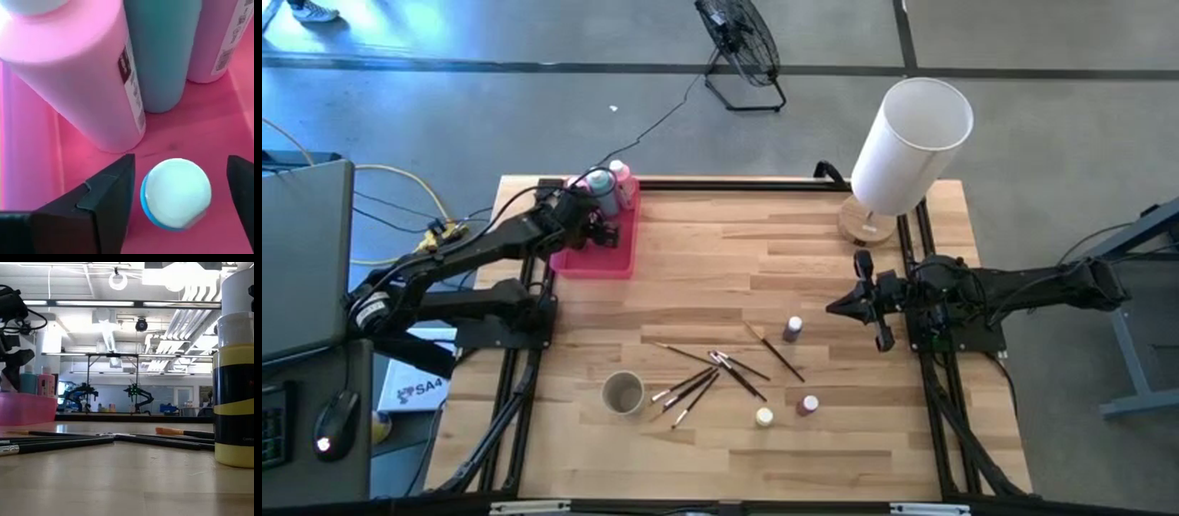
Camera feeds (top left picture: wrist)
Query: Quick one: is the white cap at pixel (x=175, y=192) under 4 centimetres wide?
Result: Yes.
